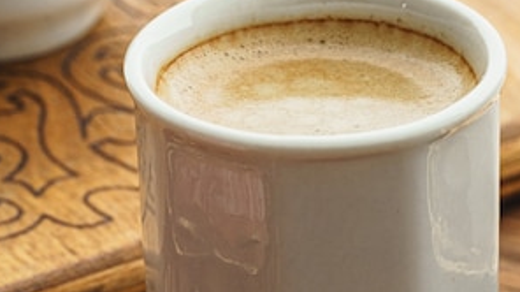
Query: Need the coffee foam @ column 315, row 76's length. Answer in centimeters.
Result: 4.9
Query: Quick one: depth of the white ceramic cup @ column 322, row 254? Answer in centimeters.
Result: 33.9
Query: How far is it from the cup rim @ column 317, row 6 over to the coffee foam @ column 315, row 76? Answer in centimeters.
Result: 1.3
